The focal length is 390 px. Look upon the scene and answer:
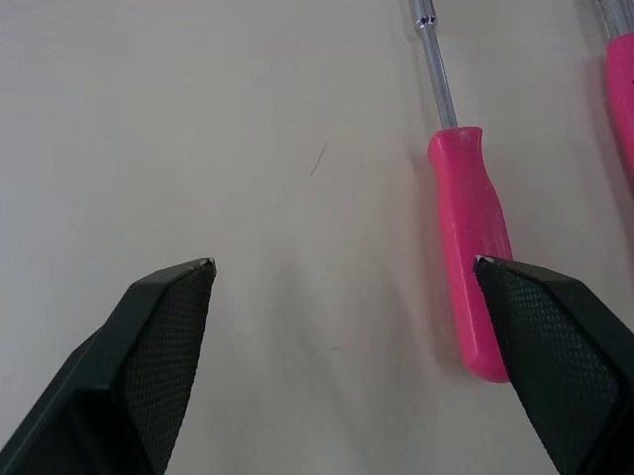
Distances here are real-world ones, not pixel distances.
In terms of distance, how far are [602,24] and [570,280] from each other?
0.163 m

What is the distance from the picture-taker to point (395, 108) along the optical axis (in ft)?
0.539

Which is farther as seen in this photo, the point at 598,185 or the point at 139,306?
the point at 598,185

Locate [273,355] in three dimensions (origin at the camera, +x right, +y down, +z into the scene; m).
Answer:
(-0.015, 0.043, 0.142)

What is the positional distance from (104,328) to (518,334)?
3.12 inches

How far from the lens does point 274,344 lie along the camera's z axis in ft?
0.470

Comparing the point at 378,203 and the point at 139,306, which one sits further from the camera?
the point at 378,203

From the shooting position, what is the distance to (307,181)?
0.160 meters

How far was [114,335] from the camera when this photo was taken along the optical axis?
62 mm

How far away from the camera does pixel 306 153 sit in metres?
0.163

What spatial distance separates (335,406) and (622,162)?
15.0 cm

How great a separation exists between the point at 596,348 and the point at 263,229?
11.8 centimetres

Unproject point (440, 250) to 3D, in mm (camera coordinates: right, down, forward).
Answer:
(48, 5, 149)

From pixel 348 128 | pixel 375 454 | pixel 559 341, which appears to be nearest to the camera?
pixel 559 341

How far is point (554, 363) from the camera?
0.226ft

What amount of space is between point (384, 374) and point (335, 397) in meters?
0.019

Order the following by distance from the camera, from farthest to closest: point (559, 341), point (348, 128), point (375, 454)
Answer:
point (348, 128) → point (375, 454) → point (559, 341)

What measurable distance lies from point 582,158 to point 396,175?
0.077m

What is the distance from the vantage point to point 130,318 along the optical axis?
65 millimetres

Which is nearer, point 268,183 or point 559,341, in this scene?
point 559,341

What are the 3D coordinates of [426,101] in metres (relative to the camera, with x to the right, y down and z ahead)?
(0.047, -0.058, 0.163)

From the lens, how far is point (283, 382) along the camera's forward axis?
0.139 m

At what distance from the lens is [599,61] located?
0.547 ft
